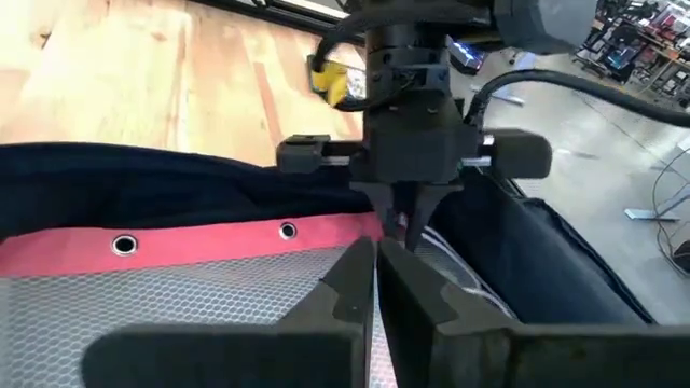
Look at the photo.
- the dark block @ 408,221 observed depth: 10.8 inches.
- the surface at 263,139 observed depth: 15.0 inches.
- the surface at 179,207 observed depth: 10.0 inches.
